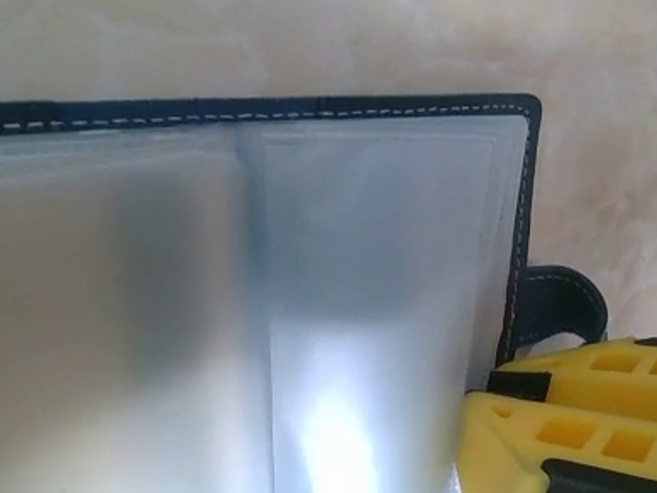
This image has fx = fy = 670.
What distance is the spot at pixel x=185, y=263 from the camera at, in inches? Roughly is fine. Number only.
4
I'm trying to figure out if the spot at pixel x=434, y=459 or the spot at pixel x=56, y=80 is closer to the camera. Which?
spot at pixel x=56, y=80
The spot at pixel x=434, y=221 from the spot at pixel x=100, y=151, distance, in inches? Roughly is fine. Number only.
2
Can you tell how far the spot at pixel x=434, y=221 is from the camera, in inches? Roughly is fine. Number only.
5
